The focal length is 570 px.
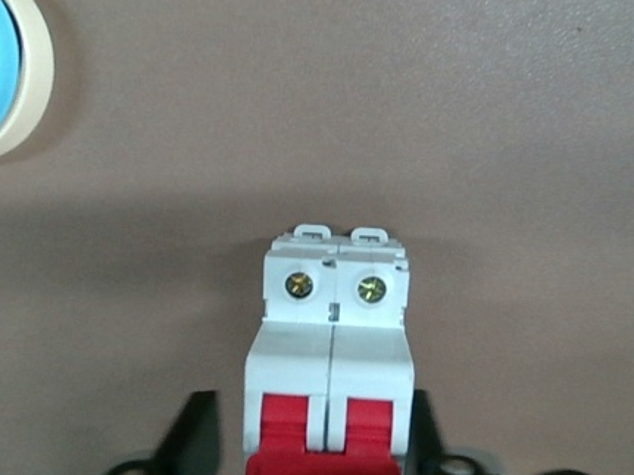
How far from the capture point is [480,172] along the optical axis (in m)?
0.172

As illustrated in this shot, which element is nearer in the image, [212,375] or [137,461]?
[137,461]

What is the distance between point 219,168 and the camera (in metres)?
0.178

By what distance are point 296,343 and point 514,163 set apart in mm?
90

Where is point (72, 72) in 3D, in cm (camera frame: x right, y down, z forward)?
(-7.5, -5.0, 17.5)

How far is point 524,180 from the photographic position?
0.172 meters

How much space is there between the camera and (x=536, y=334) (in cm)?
18.1

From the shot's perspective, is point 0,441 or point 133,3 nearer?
point 133,3

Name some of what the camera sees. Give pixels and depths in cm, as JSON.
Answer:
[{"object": "circuit breaker", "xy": [330, 358], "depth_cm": 12.5}]

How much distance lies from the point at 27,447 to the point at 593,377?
191 mm

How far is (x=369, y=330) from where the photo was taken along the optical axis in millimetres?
138

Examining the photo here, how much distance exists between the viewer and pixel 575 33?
163mm

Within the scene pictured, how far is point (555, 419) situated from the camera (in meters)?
0.186

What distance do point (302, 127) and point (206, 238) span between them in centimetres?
4.6

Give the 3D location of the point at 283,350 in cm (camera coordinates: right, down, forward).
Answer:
(-0.7, 2.5, 12.7)

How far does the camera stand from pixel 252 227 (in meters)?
0.181

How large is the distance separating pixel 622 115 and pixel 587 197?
0.027 metres

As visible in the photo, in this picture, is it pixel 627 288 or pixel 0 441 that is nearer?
pixel 627 288
